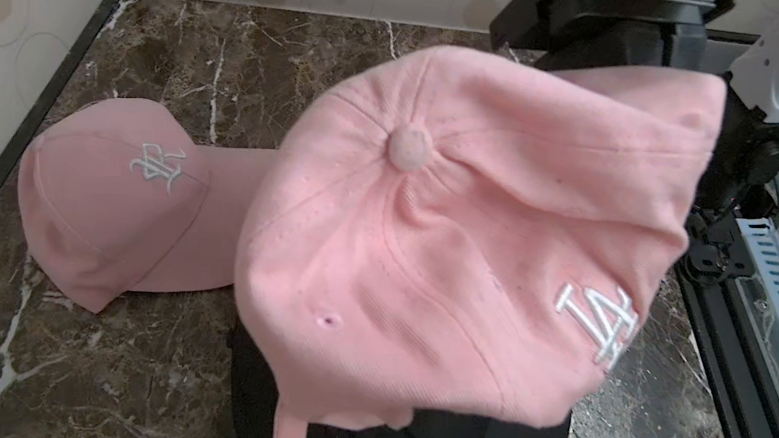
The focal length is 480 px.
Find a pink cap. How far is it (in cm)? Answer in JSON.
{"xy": [463, 233], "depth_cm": 15.6}
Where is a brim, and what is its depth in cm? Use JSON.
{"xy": [196, 266], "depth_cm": 44.4}
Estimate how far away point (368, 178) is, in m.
0.142
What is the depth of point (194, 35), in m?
0.645
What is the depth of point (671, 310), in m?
0.482
